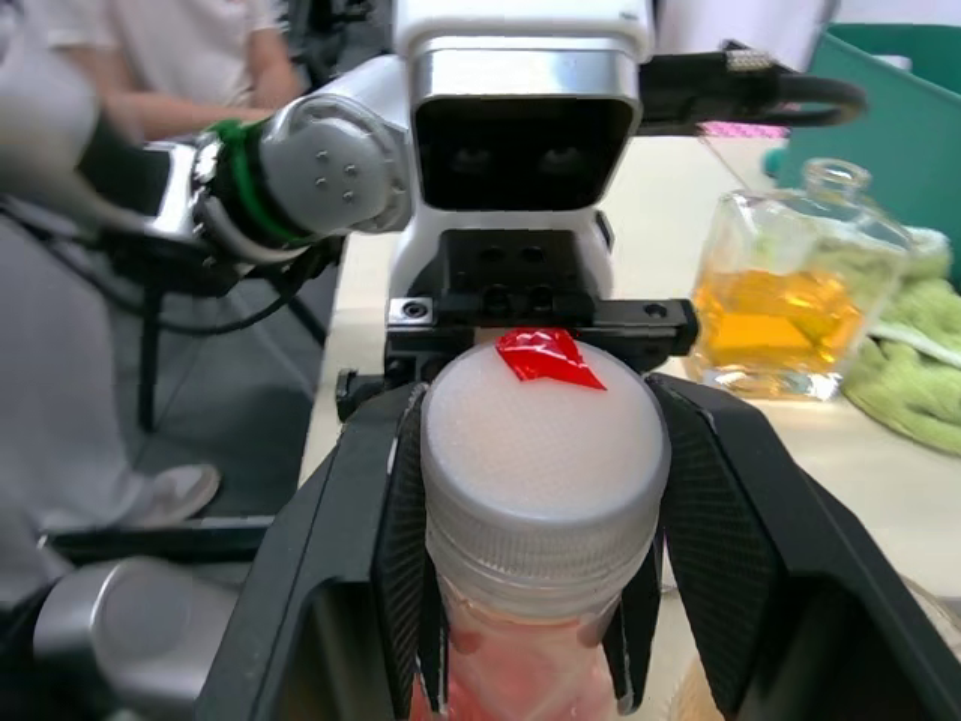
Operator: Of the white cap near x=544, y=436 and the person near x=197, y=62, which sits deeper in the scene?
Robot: That's the person.
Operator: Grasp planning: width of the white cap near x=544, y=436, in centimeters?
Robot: That'd be about 3.3 cm.
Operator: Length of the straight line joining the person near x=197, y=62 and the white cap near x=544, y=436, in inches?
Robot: Estimated: 44.4 in.
